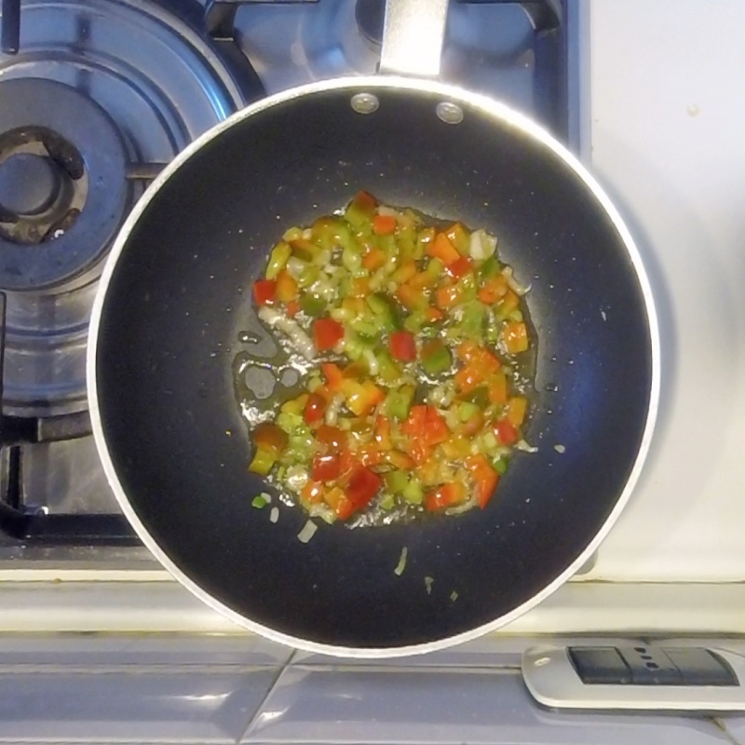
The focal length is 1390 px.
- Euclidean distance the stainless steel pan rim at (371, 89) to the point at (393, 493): 20 cm
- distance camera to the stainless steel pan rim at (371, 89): 61 cm
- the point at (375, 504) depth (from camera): 69 cm
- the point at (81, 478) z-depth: 66 cm
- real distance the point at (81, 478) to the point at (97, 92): 18 cm
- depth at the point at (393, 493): 69 cm
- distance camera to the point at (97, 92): 66 cm
